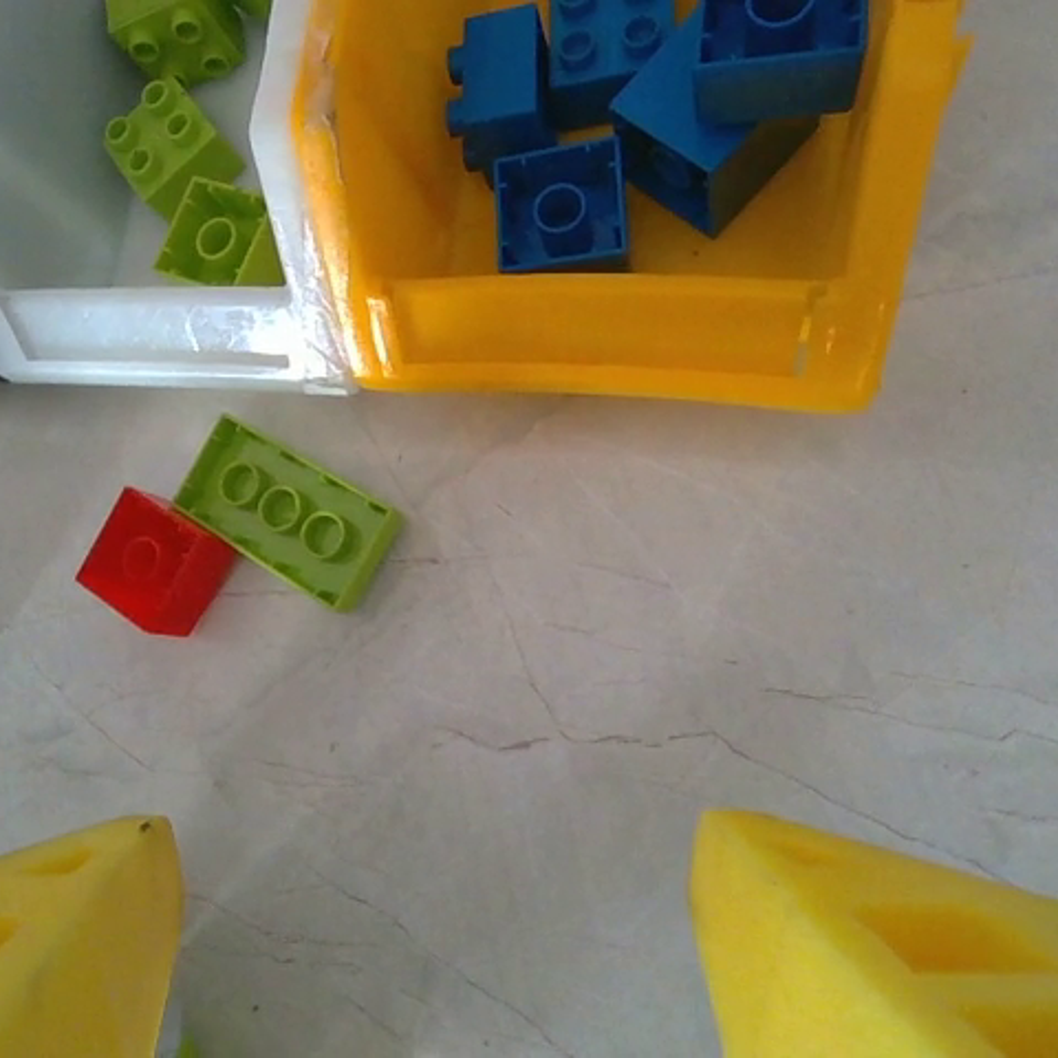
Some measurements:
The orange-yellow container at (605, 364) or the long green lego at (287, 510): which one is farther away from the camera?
Probably the long green lego.
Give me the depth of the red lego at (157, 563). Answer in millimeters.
That's 242 millimeters.
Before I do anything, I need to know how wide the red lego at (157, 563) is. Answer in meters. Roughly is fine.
Something like 0.04 meters.
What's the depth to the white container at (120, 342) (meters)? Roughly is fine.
Roughly 0.24 meters.
